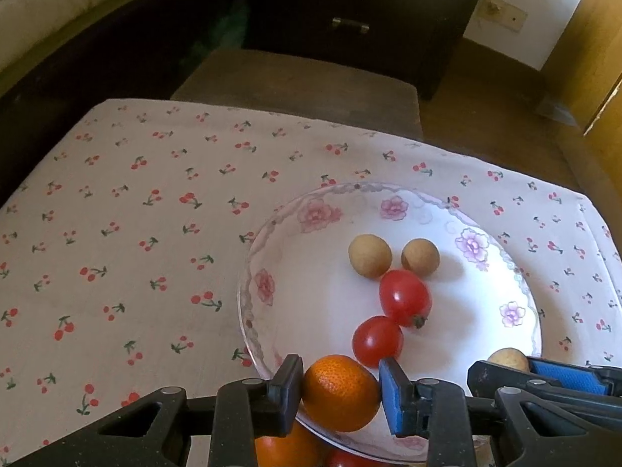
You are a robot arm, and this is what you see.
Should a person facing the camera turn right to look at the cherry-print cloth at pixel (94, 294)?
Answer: yes
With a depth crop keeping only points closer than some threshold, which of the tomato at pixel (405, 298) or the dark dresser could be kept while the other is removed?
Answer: the tomato
